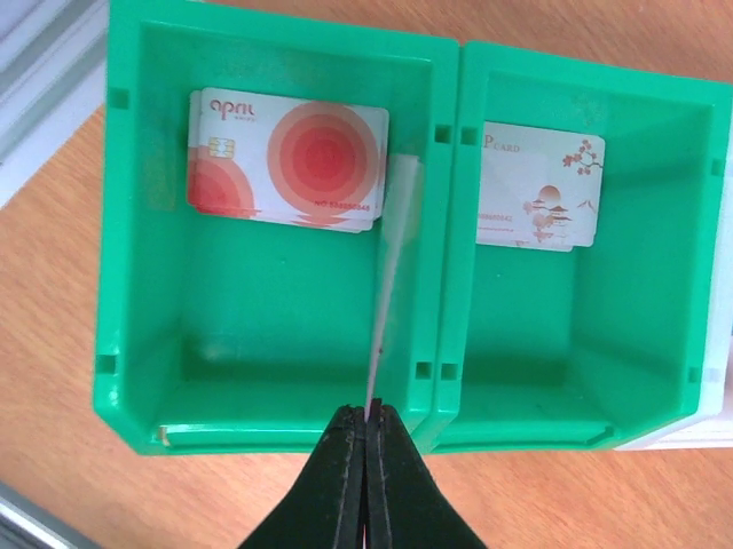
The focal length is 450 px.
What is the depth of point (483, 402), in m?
0.235
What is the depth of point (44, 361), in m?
0.221
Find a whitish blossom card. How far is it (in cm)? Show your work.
Location: (537, 185)
Endpoints: (535, 248), (545, 129)
Size in the image = √((545 - 535)² + (248 - 129)²) = 119 px
Physical size ≈ 6.3 cm
Depth = focal length · physical size / size in the image = 450 · 6.3 / 119 = 23.8 cm
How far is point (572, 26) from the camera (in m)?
0.255
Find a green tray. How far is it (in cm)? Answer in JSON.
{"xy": [275, 343], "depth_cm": 23.7}
